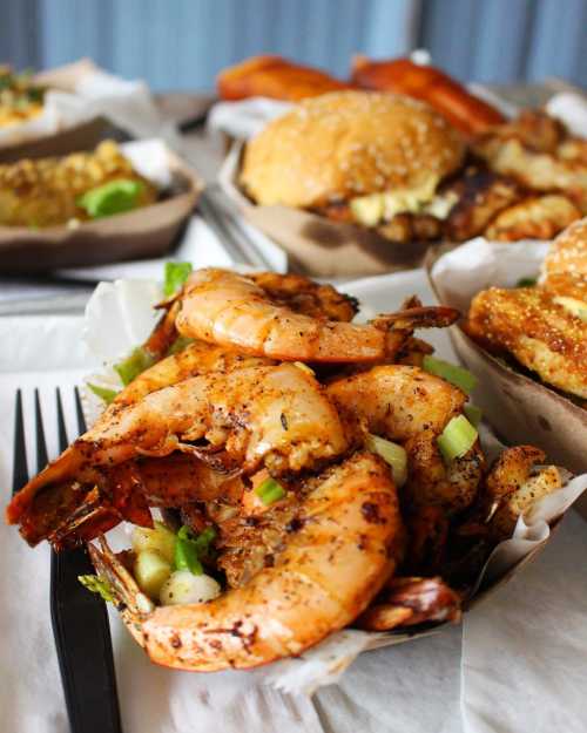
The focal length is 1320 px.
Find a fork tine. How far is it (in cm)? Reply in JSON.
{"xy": [19, 448], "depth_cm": 47.6}
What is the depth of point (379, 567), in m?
0.379
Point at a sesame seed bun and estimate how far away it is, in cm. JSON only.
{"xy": [349, 150], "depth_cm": 62.4}
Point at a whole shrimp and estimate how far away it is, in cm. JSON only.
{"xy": [194, 418], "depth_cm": 41.7}
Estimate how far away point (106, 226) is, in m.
0.617
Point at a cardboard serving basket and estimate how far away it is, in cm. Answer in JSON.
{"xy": [319, 235], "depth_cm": 60.6}
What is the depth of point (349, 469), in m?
0.397
